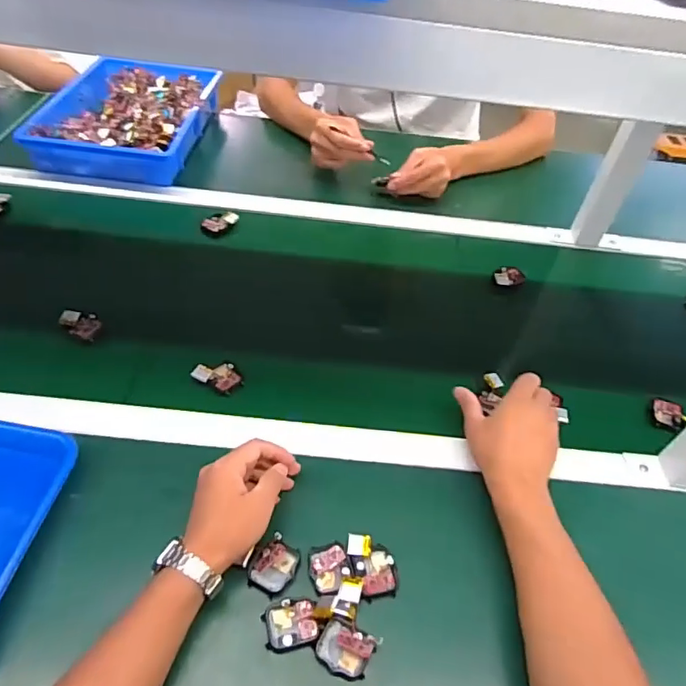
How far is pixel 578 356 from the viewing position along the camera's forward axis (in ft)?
3.124

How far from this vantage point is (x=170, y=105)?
0.923 m

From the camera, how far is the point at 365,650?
16.58 inches

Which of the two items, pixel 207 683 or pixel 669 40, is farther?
pixel 207 683

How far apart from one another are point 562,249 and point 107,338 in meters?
0.718

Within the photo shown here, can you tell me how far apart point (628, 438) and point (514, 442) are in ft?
1.134

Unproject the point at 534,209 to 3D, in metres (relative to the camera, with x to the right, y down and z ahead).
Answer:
(0.390, -0.270, 1.089)

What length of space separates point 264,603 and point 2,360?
0.412 metres

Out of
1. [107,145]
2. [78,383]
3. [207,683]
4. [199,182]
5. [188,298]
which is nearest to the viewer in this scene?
[207,683]

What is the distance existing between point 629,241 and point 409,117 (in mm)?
514

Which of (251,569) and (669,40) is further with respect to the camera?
(251,569)

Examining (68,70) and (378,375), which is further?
(68,70)

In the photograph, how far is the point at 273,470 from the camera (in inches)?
19.38

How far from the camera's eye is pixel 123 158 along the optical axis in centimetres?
83.2

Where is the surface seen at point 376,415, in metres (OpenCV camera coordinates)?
(0.041, 0.088, 0.633)

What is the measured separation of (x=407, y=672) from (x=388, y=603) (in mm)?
55

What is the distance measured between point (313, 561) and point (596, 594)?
0.240 metres

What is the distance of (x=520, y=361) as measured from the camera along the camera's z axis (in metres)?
0.999

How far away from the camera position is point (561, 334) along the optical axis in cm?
95.5

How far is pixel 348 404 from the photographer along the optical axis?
63.3 centimetres

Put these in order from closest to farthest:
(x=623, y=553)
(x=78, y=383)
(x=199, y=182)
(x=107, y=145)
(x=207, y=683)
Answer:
(x=207, y=683) → (x=623, y=553) → (x=78, y=383) → (x=107, y=145) → (x=199, y=182)

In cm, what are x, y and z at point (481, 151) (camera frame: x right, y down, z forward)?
(25.6, -35.1, 98.9)

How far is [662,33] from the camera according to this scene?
0.319 metres
